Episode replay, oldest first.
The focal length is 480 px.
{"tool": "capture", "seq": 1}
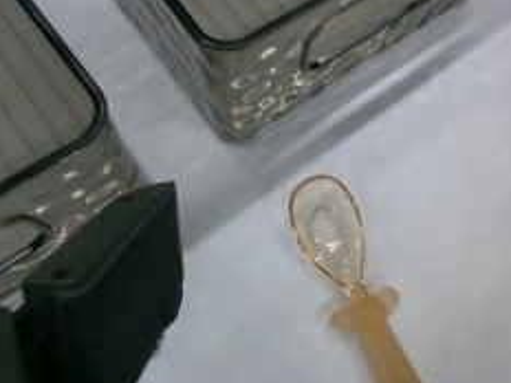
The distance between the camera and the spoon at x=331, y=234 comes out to 195 mm.
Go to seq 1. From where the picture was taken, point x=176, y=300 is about 101 mm away.
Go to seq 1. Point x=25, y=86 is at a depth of 212 mm.
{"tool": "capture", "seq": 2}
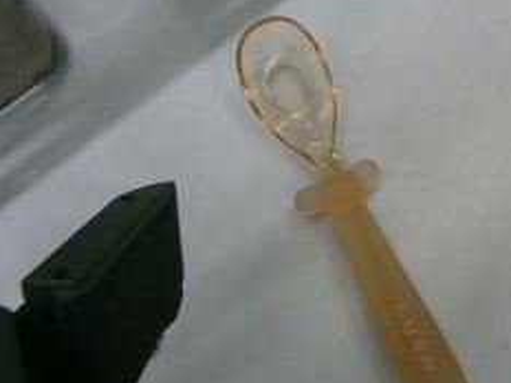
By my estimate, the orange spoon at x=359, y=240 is 140 mm from the camera.
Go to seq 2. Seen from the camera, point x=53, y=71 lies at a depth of 159 mm.
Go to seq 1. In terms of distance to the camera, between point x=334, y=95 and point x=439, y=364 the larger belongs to point x=334, y=95.
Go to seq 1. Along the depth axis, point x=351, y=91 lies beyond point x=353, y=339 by 29 mm.
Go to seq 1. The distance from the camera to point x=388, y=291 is 188 mm.
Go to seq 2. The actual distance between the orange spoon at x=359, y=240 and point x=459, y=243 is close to 36 mm.
